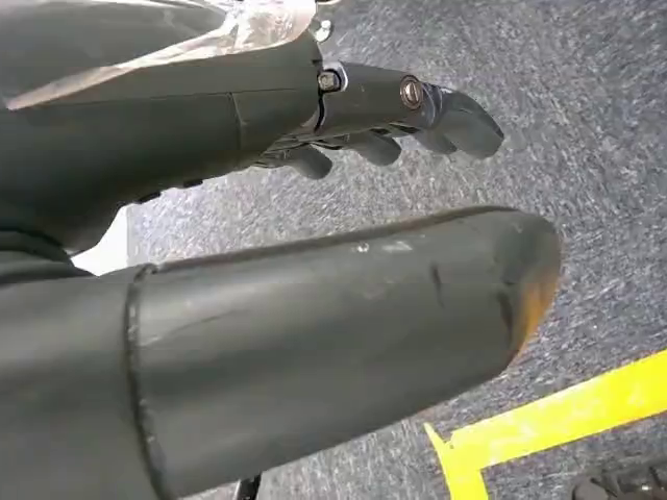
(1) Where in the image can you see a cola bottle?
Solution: not in this picture
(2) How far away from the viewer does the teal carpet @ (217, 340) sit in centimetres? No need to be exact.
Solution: not visible
